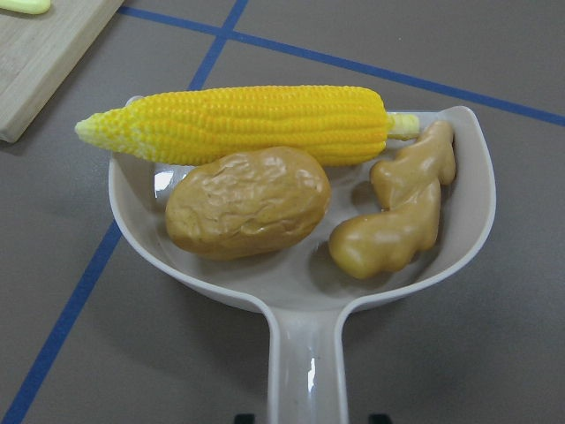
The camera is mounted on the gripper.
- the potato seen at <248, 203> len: 0.085 m.
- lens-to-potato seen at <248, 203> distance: 0.202 m.
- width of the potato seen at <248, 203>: 0.054 m.
